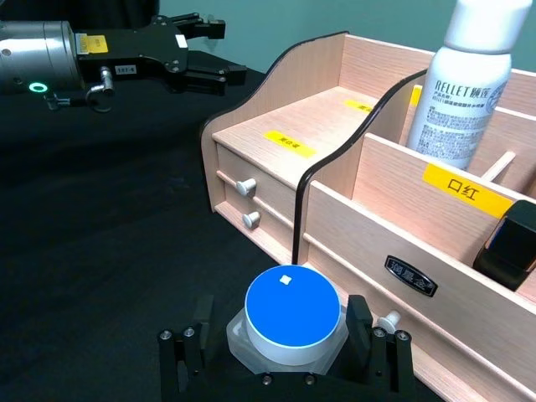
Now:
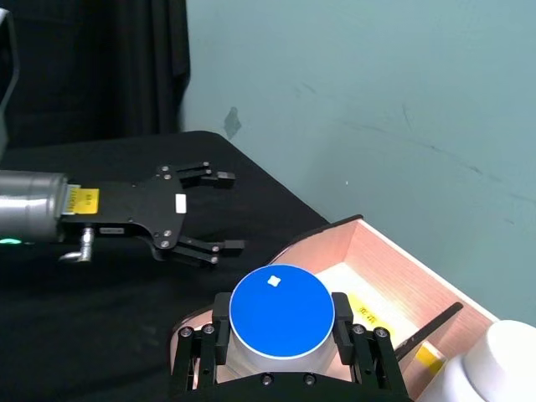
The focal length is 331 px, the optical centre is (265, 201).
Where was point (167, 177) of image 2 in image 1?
[163, 23]
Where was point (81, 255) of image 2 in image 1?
[104, 86]
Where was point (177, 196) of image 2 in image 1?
[177, 36]
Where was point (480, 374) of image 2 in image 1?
[456, 32]
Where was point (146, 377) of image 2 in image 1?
[184, 206]
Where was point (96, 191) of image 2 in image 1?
[102, 37]
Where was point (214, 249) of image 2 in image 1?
[220, 72]
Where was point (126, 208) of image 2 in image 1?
[134, 48]
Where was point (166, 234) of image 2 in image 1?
[175, 62]
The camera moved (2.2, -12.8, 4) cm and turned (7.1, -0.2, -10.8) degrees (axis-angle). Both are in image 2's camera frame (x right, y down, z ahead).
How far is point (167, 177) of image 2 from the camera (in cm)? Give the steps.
Match in image 1: (163, 23)
Lens distortion: small
Corrected for the turn = (163, 23) rotated by (-7.1, 0.2, 10.8) degrees = (200, 58)
Shift in y = 58 − 177 = -119 px
Pixels from centre = 58 − 201 = -143 px
Depth = (focal length × move down − pixels from centre × move ahead) / shift = (331 × (-12.8) − (-143) × 4) / (-119) = (-4236.8 − (-572)) / (-119) = -3664.8 / (-119) = 30.8 cm
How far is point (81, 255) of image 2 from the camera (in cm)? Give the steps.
Match in image 1: (104, 86)
Lens distortion: small
Corrected for the turn = (104, 86) rotated by (-7.1, 0.2, 10.8) degrees = (131, 104)
Shift in y = 104 − 255 = -151 px
Pixels from centre = 104 − 201 = -97 px
Depth = (focal length × move down − pixels from centre × move ahead) / shift = (331 × (-12.8) − (-97) × 4) / (-151) = (-4236.8 − (-388)) / (-151) = -3848.8 / (-151) = 25.5 cm
